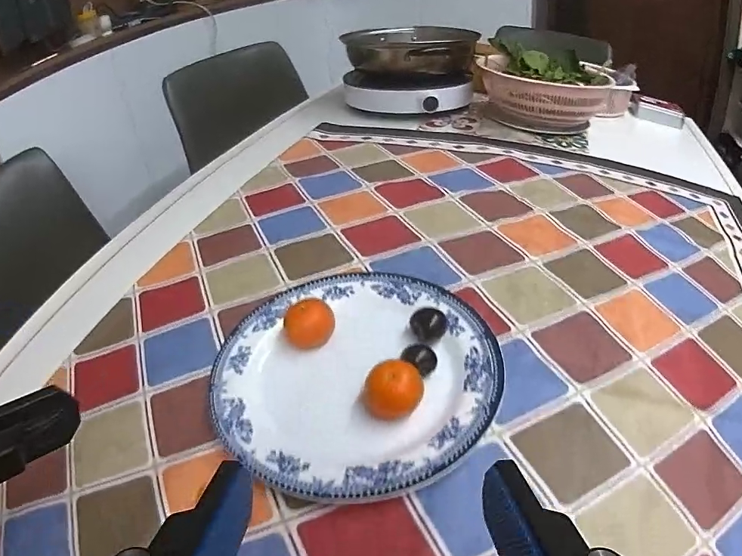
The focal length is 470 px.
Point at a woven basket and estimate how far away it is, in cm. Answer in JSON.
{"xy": [539, 100], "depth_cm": 62.9}
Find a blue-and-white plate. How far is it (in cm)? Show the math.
Position in the image: (286, 408)
Endpoints: (213, 422), (499, 350)
Size in the image = √((499 - 213)² + (422 - 350)²) = 295 px
Real size ≈ 21.7 cm
Depth = focal length · real size / size in the image = 470 · 21.7 / 295 = 34.6 cm
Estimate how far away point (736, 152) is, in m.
1.417
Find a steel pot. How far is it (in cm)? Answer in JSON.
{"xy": [383, 50], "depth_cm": 68.9}
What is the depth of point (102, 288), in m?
0.473
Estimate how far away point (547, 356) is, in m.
0.354
